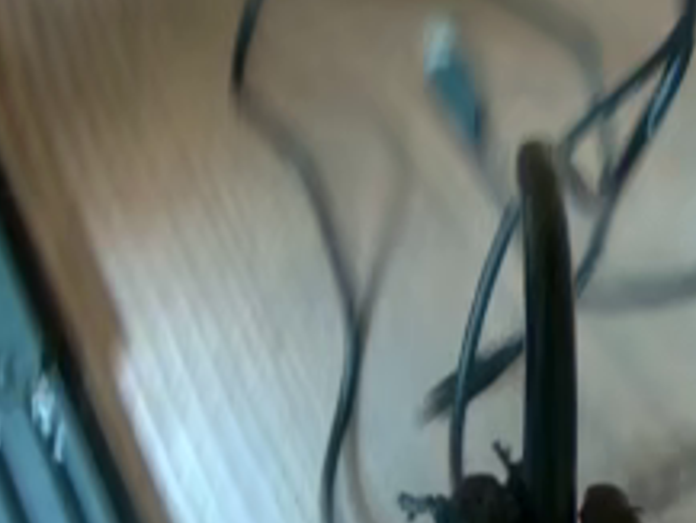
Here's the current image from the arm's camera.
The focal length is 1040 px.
Q: Distance from camera: which is greater, pixel (633, 174) or pixel (91, 393)? Tell me briefly.
A: Pixel (91, 393), I'd say.
Q: How far away does pixel (675, 373) sit from the point where this was shot? Tell me briefly.
A: Maybe 34.6 centimeters.
Q: Going by depth from the camera, is pixel (56, 36) the nearer one relative to pixel (659, 486)?
A: No
Q: How far is it from pixel (659, 486) over to pixel (229, 85)? Tell me briefly.
A: roughly 21.3 centimeters
Q: What's the depth to pixel (229, 85)? Tell me briefly.
A: 40.2 centimeters.
Q: Along the viewing direction, how far away is pixel (126, 81)? Tell me briefly.
A: Pixel (126, 81) sits about 41.6 centimeters away.
